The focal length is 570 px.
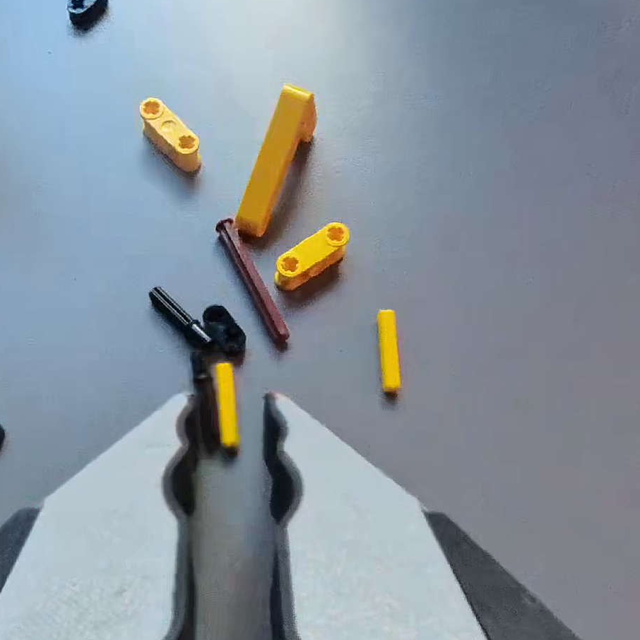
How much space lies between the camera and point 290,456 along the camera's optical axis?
106 mm

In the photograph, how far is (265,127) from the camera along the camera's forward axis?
195 mm

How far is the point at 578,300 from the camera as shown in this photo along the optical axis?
181mm

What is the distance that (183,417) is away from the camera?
0.383 feet

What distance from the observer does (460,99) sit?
20.8cm

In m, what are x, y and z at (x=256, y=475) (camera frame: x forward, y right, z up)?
(0.145, -0.017, -0.042)

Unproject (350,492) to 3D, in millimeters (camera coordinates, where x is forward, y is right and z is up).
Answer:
(97, 5, -31)

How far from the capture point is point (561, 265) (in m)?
0.185

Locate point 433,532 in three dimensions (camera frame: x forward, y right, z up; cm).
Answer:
(9.0, 1.8, -3.5)

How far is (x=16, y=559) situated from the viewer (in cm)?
7.3

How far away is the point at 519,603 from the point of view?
7.7 cm

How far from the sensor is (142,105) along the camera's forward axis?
18.3 cm
